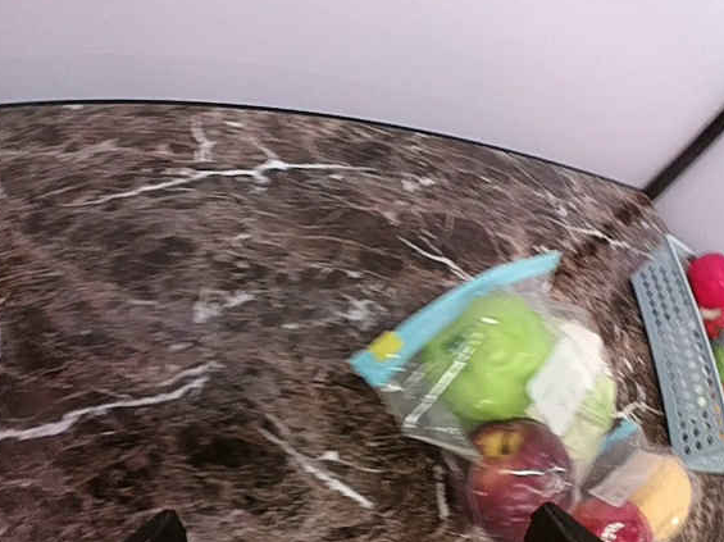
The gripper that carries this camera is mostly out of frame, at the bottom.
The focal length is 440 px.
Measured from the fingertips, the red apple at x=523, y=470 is 13.7 cm away.
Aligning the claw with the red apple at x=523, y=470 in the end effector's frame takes 8.4 cm right and 6.9 cm down.
